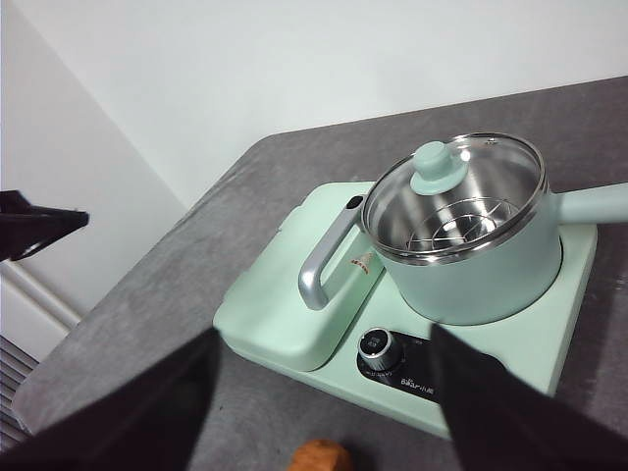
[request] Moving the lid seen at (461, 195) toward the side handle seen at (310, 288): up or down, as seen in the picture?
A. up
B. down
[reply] B.
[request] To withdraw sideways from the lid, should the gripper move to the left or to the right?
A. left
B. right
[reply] A.
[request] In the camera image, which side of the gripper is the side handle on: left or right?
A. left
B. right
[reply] A.
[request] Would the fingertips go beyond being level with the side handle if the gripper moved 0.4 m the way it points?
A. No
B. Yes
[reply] B.
